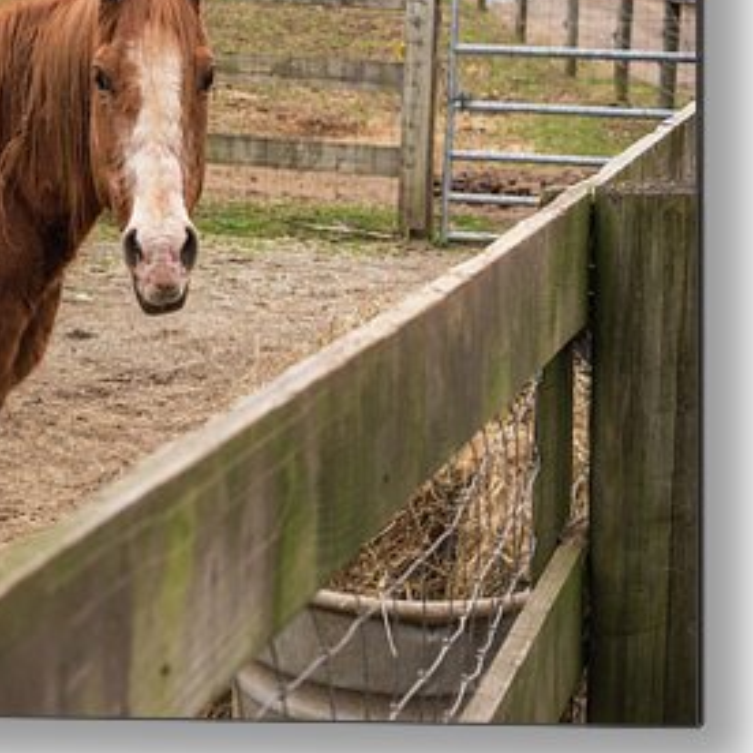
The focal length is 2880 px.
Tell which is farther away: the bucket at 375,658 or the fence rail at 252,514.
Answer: the bucket
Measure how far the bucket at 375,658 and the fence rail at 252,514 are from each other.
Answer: 192.0 centimetres
